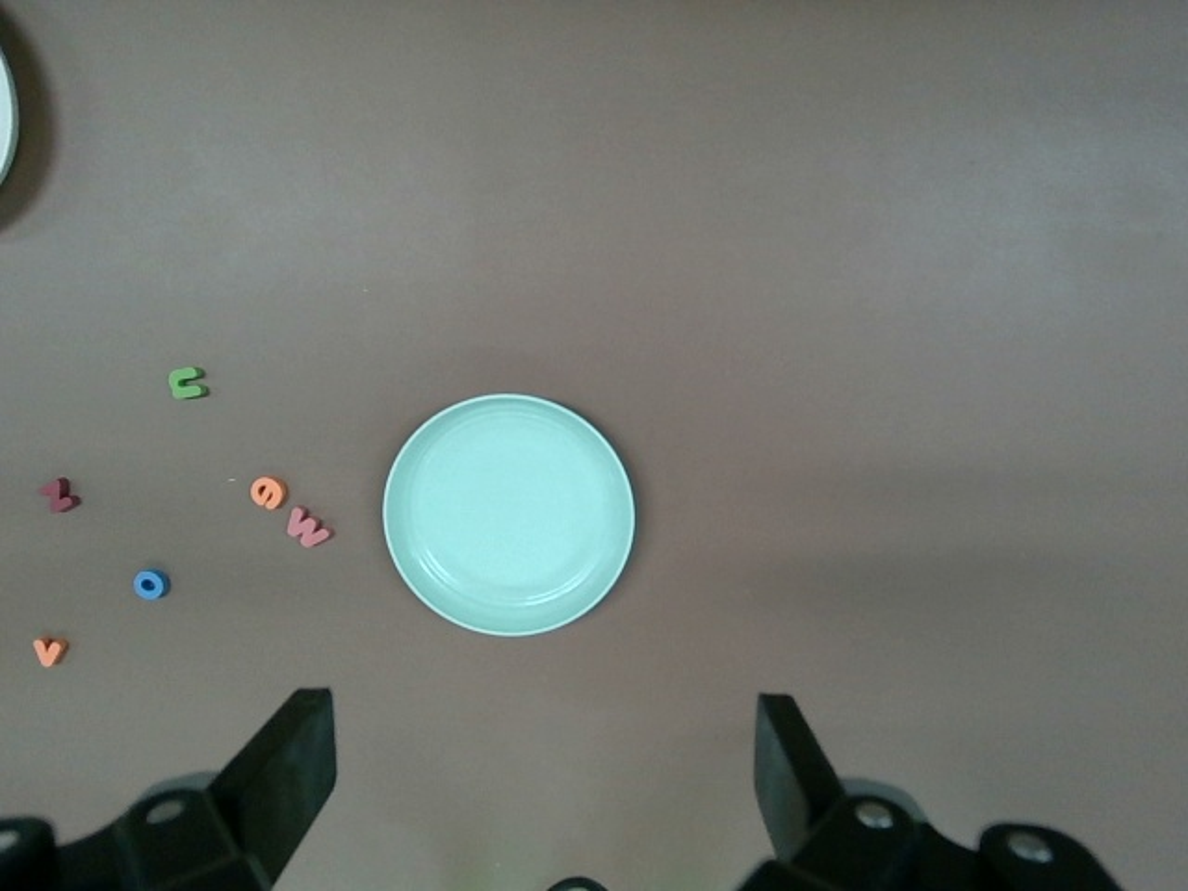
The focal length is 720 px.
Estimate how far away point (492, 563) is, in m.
0.594
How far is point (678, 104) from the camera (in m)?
0.529
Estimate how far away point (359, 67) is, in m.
0.528
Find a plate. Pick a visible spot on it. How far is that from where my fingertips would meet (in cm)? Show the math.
Where the fingertips would meet: at (551, 709), depth ≈ 16.4 cm
Plate: at (509, 505), depth ≈ 58.5 cm
Ahead = object depth - fingertip depth = 58.5 - 16.4 = 42.1 cm
Right of the fingertips ≈ -6.2 cm
Down from the fingertips ≈ -1.3 cm
Total distance = √(ahead² + right² + down²) = √(42.1² + (-6.2)² + (-1.3)²) = 42.6 cm
